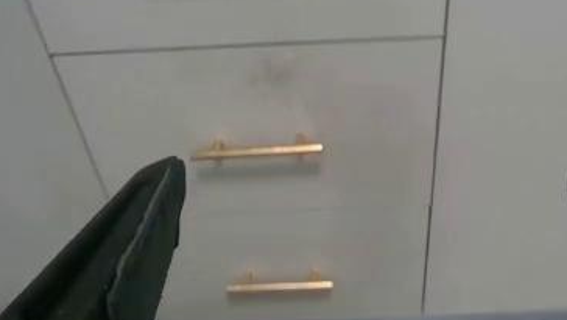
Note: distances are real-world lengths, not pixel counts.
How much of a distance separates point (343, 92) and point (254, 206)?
0.211m

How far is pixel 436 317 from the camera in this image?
864 mm

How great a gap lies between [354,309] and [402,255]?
0.527ft

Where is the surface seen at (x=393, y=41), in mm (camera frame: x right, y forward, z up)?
(120, 550, 129)

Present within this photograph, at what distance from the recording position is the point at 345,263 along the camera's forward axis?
0.775 meters

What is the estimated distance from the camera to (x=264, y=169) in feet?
2.164

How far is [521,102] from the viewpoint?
23.36 inches

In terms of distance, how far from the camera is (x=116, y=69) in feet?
1.910

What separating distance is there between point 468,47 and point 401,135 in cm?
13.2

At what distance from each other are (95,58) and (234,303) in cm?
45.8

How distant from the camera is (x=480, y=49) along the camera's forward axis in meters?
0.553

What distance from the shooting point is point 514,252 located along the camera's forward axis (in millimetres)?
755

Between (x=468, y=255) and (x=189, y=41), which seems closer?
(x=189, y=41)

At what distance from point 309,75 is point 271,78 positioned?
0.042 m

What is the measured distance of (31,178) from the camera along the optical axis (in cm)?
68.2

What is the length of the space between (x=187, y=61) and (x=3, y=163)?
281 millimetres

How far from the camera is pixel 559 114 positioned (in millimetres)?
603

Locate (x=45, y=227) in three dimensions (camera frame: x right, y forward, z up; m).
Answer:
(-0.324, 0.740, -0.093)

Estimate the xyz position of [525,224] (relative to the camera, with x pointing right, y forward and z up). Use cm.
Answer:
(35.9, 71.7, -9.4)
